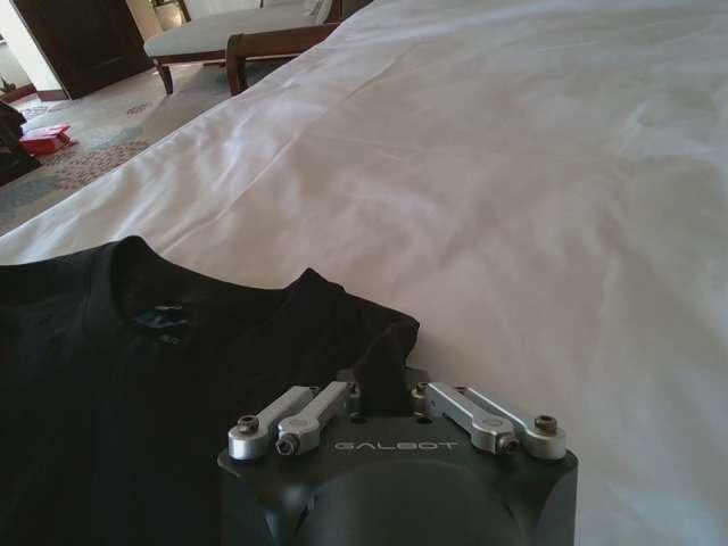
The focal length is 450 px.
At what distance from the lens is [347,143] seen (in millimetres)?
464

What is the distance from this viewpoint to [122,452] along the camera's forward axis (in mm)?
230

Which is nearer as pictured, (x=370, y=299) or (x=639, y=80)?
(x=370, y=299)

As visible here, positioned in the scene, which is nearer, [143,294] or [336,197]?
[143,294]

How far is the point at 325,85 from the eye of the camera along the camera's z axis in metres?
0.64

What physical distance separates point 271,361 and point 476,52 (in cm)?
54.6

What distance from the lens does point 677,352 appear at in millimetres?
219

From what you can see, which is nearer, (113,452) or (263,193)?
(113,452)

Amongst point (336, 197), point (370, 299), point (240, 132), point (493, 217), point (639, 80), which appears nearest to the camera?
point (370, 299)

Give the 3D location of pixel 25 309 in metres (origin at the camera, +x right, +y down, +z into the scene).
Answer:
(-0.250, 0.025, 0.330)

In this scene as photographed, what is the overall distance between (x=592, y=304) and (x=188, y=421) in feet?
0.76

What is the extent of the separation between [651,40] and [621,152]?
28.3 cm

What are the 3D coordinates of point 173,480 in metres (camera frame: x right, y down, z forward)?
(-0.090, 0.099, 0.214)

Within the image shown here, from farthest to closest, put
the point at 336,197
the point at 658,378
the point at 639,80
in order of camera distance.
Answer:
the point at 639,80 → the point at 336,197 → the point at 658,378

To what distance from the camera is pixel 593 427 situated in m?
0.20

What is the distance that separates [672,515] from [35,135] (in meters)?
3.59

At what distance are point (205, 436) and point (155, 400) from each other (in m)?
0.04

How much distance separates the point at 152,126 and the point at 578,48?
2895 mm

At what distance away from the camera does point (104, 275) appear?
327 millimetres

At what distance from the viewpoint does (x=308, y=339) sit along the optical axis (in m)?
0.26

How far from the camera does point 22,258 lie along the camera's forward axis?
43.4cm

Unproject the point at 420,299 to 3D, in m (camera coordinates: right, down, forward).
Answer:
(0.038, 0.014, 0.278)

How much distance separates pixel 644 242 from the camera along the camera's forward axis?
0.28 metres
